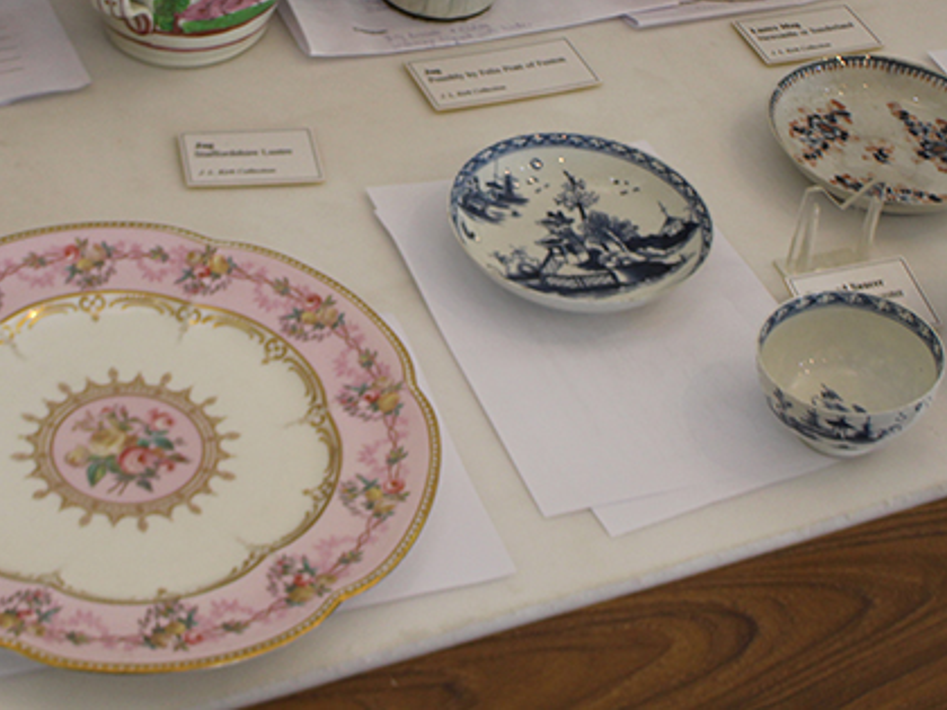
[request] In the real world, how long is the small ceramic bowl @ (578, 222)?
A. 45.4 centimetres
B. 18.1 centimetres
C. 11.4 centimetres
D. 28.6 centimetres
[reply] C
